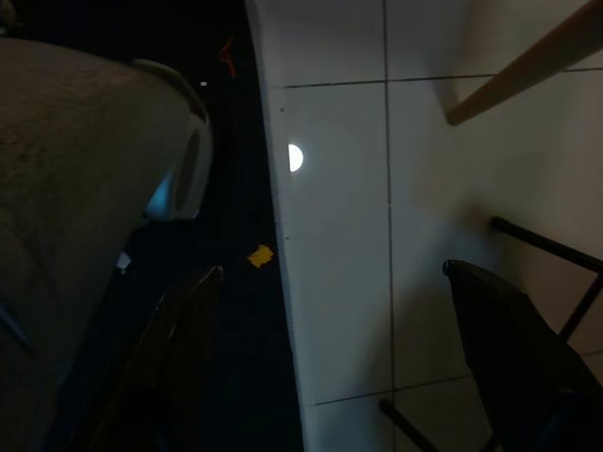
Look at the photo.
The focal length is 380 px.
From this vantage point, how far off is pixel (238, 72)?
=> Roughly 581 mm from the viewpoint.
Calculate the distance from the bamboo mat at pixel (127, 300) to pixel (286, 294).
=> I can't answer that: there isn't a bamboo mat in the photo.
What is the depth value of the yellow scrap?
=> 630 mm.
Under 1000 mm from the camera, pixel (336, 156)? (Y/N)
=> Y
